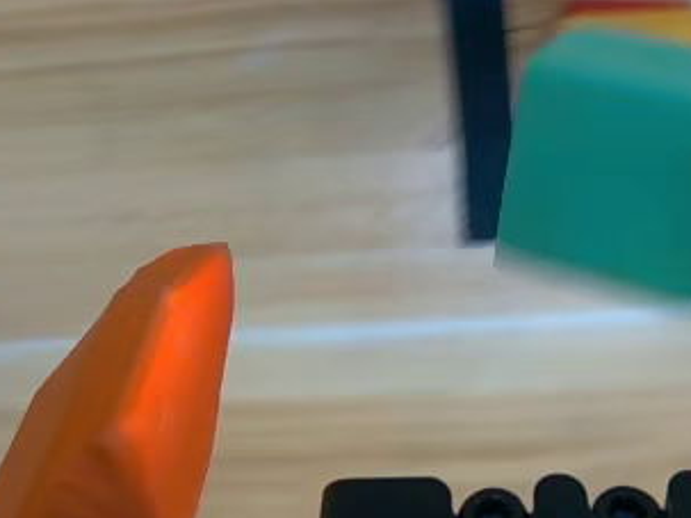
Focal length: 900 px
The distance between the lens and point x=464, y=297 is 30 centimeters.
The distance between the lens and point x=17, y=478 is 10 centimeters.
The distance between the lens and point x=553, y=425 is 32 centimeters.
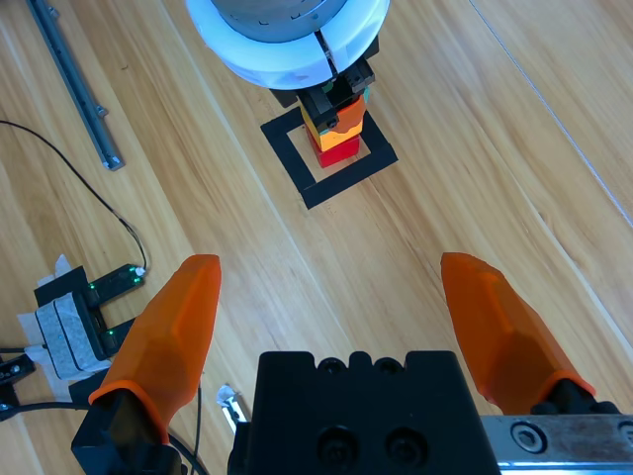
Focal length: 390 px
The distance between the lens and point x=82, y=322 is 36 centimeters.
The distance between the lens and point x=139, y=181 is 40 centimeters.
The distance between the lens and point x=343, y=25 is 16 centimeters.
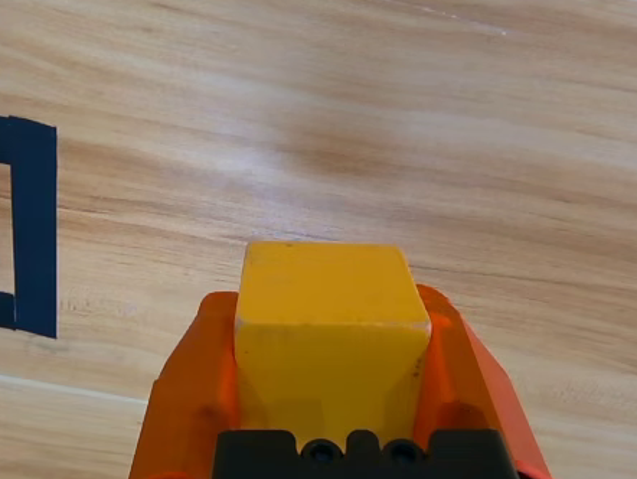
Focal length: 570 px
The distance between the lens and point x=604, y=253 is 25 centimeters.
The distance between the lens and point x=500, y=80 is 22 centimeters.
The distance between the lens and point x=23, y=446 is 29 centimeters.
